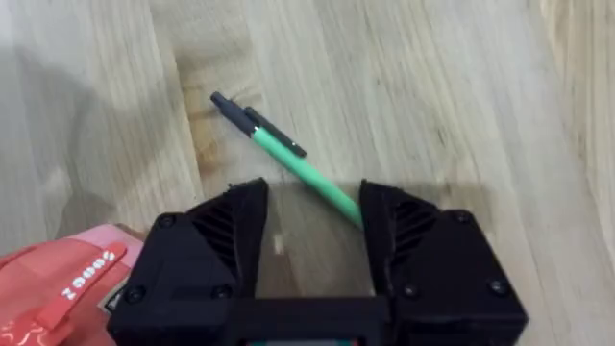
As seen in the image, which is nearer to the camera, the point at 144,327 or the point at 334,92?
the point at 144,327

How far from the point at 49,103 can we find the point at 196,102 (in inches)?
3.37

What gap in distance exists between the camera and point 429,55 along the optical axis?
21.6 centimetres

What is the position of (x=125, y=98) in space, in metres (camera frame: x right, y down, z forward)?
(-0.110, -0.041, 0.208)

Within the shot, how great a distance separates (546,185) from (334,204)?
13.0 cm

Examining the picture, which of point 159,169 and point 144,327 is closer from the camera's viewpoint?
point 144,327

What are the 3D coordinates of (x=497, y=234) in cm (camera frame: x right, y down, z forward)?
(11.1, 4.0, 21.0)

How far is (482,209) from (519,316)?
11.2cm

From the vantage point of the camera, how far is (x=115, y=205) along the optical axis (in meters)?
0.203

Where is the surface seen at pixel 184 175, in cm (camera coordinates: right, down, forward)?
(-7.5, 0.4, 20.6)

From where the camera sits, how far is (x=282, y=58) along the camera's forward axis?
21.2 centimetres

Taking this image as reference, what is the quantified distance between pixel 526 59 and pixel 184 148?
216 millimetres

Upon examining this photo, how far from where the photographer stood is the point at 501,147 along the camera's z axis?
0.213 metres

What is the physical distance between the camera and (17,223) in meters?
0.201

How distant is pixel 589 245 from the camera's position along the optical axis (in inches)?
8.32

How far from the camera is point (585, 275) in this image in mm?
210

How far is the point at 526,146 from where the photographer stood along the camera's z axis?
21.4 centimetres

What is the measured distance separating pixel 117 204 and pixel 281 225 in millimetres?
95

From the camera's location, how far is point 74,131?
20.5cm

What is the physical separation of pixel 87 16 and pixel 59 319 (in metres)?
0.171
